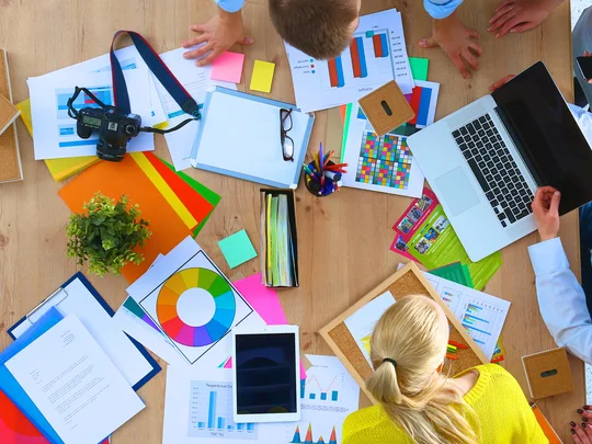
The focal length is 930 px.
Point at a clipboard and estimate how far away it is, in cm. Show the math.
Pixel: (105, 307)
Opposite edges: (43, 300), (160, 367)
Span in pixels = √((160 - 43)² + (367 - 300)²) = 135 px
Actual span ≈ 33.3 cm
Distance = focal length · actual span / span in pixels = 930 · 33.3 / 135 = 229.4 cm
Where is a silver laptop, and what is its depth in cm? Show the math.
Pixel: (507, 161)
Opposite edges: (441, 203), (575, 120)
Span in pixels = √((575 - 441)² + (203 - 120)²) = 158 px
Actual span ≈ 38.7 cm
Distance = focal length · actual span / span in pixels = 930 · 38.7 / 158 = 227.8 cm
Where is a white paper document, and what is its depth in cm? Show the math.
Pixel: (75, 385)
Opposite edges: (37, 338), (111, 432)
Span in pixels = √((111 - 37)² + (432 - 338)²) = 120 px
Actual span ≈ 29.2 cm
Distance = focal length · actual span / span in pixels = 930 · 29.2 / 120 = 226.3 cm
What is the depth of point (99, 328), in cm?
227.8
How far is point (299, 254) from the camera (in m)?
2.283
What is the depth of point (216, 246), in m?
2.288
